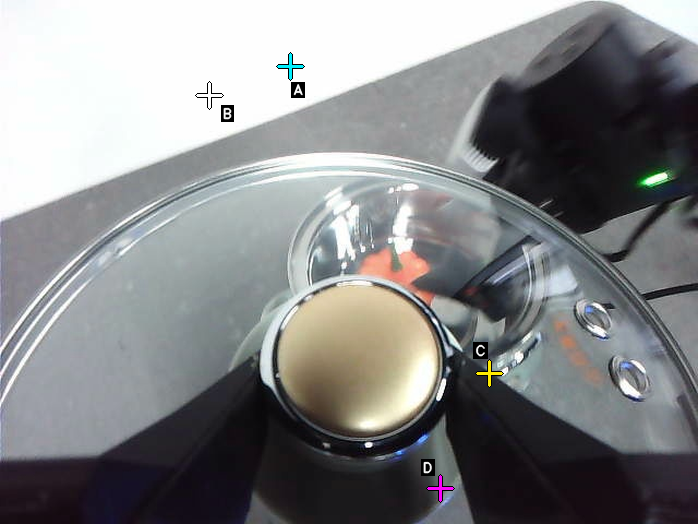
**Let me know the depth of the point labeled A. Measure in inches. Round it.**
30 inches.

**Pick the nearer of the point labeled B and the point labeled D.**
Looks like the point labeled D.

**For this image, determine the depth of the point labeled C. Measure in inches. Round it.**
Approximately 4 inches.

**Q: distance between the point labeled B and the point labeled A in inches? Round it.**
Roughly 5 inches in a straight line.

